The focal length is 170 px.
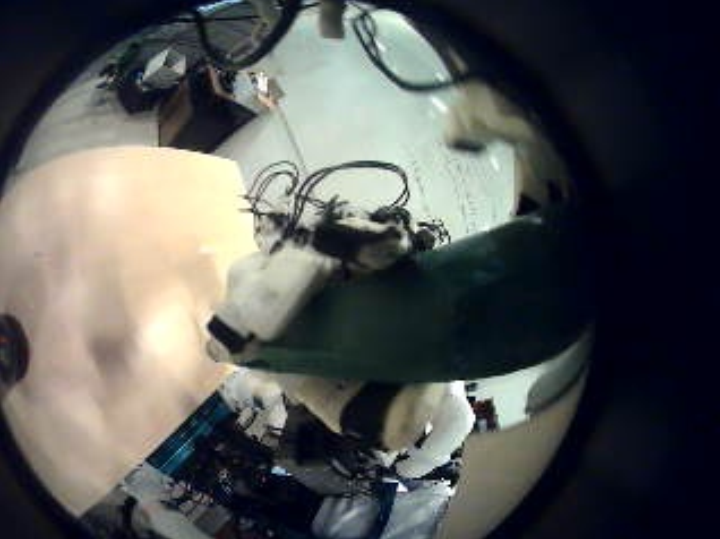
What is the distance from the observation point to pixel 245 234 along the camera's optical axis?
0.544 metres

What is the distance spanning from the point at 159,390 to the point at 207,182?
0.645m

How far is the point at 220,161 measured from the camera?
461mm

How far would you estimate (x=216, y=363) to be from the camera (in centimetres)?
29.6

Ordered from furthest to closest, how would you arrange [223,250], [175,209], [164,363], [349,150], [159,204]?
[349,150] → [223,250] → [175,209] → [159,204] → [164,363]

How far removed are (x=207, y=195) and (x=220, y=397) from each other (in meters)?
0.671

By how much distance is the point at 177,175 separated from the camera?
0.273 meters

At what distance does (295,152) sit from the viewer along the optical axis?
958 mm

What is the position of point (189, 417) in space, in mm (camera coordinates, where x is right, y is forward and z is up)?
(-410, 172, -394)

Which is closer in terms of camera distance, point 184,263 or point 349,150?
point 184,263

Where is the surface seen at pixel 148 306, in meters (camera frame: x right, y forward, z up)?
(-0.424, 0.158, -0.059)

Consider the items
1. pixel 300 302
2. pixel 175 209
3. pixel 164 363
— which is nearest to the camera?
pixel 300 302

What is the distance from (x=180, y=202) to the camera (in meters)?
0.280

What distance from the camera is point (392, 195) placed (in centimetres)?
100.4

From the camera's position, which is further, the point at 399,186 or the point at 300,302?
the point at 399,186

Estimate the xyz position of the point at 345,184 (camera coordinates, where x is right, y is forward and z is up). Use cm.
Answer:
(-5.9, 100.2, 51.0)

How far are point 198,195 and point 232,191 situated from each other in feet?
0.573

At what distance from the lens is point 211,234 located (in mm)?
383

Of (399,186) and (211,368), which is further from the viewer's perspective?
(399,186)

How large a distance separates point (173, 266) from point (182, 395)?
1.090ft

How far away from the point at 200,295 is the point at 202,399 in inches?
11.55

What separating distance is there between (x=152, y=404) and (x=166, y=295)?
0.868 ft

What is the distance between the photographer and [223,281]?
39.4 centimetres
